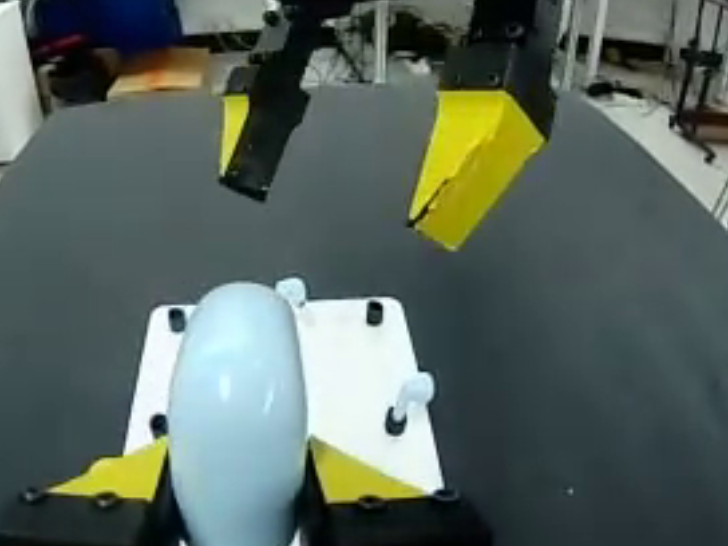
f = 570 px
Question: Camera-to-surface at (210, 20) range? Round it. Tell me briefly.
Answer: The depth is 277 centimetres.

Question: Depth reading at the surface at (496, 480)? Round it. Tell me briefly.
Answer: Around 28 centimetres.

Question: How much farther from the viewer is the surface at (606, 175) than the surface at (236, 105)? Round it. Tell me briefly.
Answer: Around 33 centimetres, I think.

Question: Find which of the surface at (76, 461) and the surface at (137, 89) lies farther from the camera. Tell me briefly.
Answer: Looks like the surface at (137, 89).

